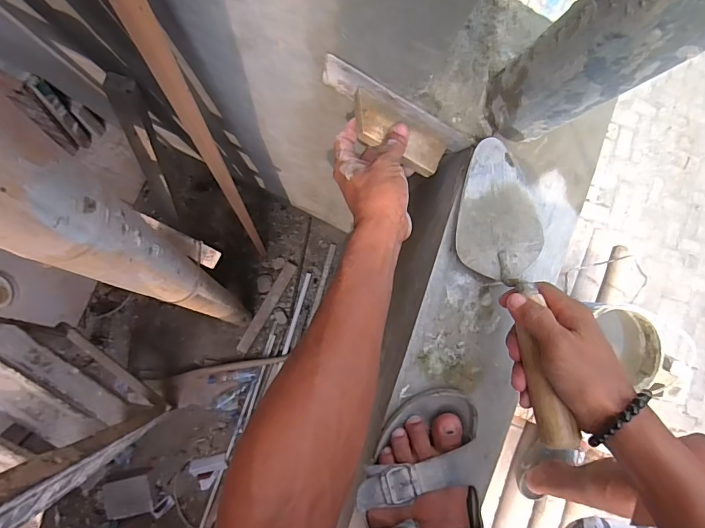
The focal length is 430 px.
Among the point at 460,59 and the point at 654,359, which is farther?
the point at 654,359

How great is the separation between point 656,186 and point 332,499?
268.9cm

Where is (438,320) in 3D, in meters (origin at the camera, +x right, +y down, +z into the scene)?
(0.087, 0.056, 0.420)

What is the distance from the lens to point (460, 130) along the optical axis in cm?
41.4

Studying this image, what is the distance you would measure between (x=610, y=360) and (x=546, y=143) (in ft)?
0.748

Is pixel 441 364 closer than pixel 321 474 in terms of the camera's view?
No

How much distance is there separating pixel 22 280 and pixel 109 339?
432 millimetres

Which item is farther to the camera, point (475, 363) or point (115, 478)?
point (115, 478)

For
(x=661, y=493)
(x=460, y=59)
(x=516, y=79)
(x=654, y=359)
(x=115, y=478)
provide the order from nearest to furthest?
(x=661, y=493)
(x=516, y=79)
(x=460, y=59)
(x=654, y=359)
(x=115, y=478)

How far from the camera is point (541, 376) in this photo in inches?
12.94

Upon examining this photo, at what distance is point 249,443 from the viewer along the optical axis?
282 millimetres

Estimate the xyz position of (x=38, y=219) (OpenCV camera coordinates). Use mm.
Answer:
(-209, -30, 302)

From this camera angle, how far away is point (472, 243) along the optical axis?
40.5 cm

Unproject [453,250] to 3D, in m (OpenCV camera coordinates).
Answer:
(0.101, -0.013, 0.416)

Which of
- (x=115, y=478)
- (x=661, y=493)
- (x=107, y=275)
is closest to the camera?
(x=661, y=493)

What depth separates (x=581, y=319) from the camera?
32.0 cm

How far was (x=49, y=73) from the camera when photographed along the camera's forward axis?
1451 millimetres

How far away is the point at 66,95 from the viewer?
1538mm

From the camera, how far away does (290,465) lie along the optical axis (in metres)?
0.276

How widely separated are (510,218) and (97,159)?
1.965 m

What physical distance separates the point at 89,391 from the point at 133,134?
70.8 centimetres

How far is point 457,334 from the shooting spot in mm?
424

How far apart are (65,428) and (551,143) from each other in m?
0.993
